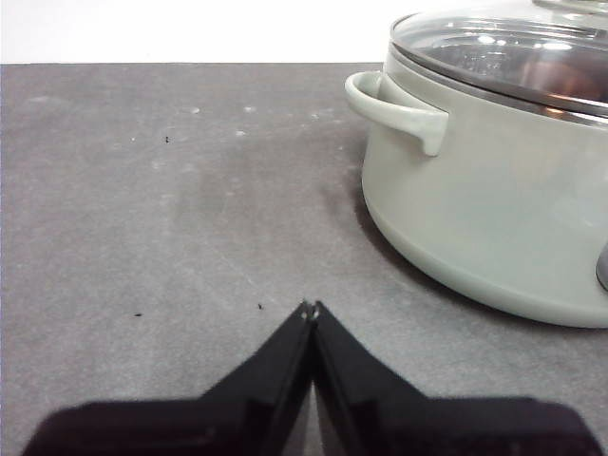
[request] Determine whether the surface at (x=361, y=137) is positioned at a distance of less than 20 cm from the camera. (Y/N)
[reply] N
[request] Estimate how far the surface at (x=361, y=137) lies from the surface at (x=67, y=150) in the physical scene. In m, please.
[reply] 0.30 m
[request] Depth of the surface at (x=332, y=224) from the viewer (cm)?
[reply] 34 cm
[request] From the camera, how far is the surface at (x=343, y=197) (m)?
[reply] 0.38 m
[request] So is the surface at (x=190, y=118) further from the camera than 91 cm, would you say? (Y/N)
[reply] N
